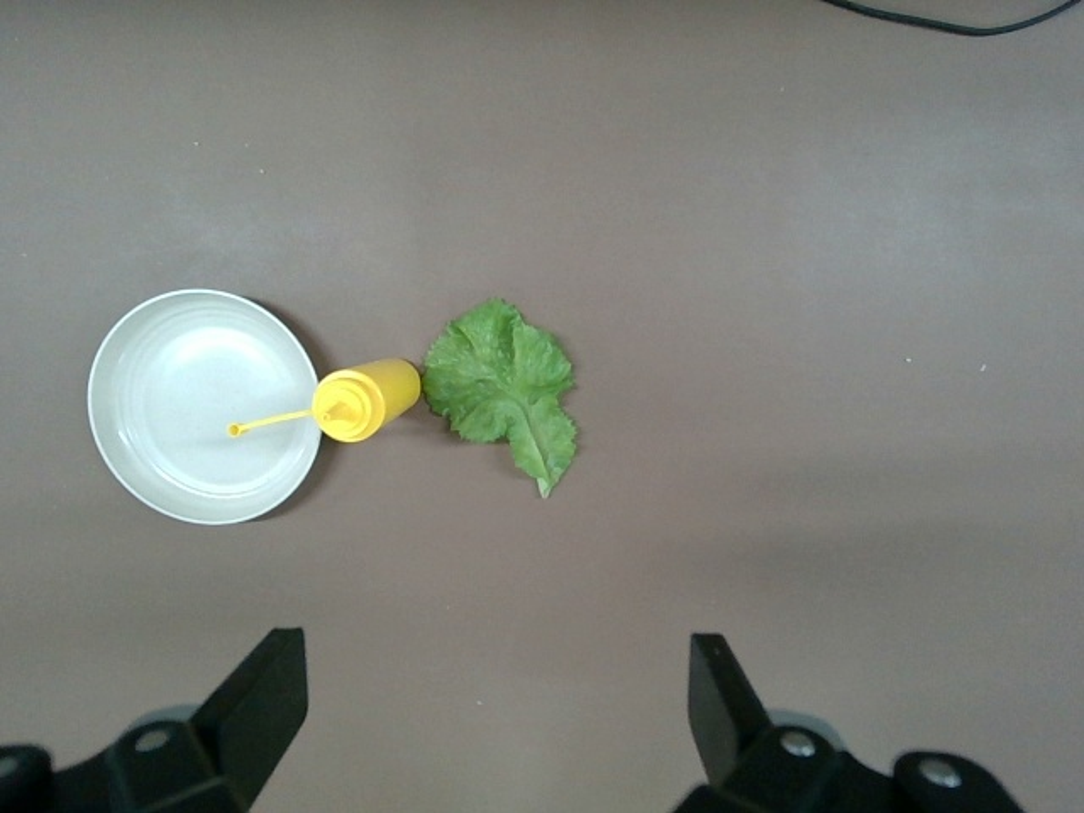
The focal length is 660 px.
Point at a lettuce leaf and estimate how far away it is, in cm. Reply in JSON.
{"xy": [498, 373], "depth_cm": 54.9}
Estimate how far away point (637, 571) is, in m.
0.58
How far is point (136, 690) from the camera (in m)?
0.60
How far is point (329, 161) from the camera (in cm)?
54.1
